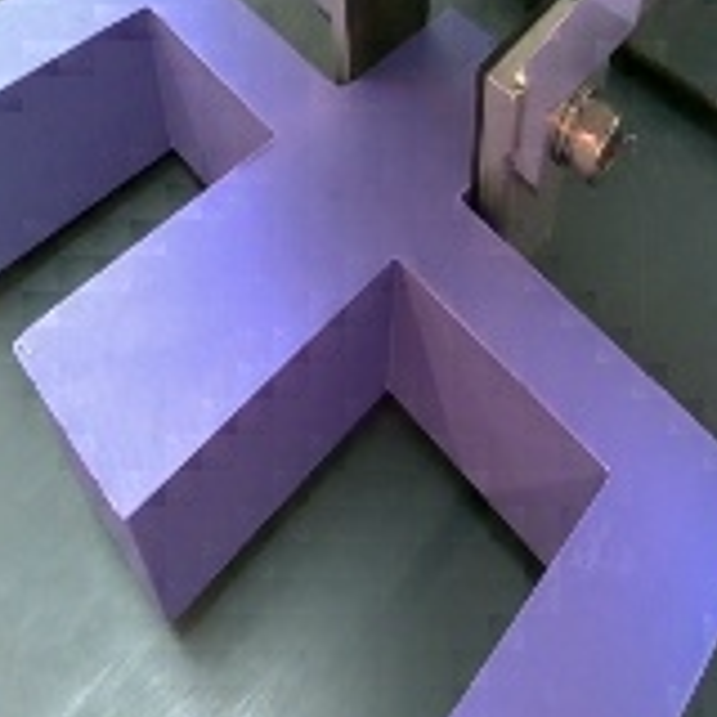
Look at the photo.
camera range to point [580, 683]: 0.088 m
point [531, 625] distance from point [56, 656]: 0.079 m
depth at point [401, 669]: 0.120 m
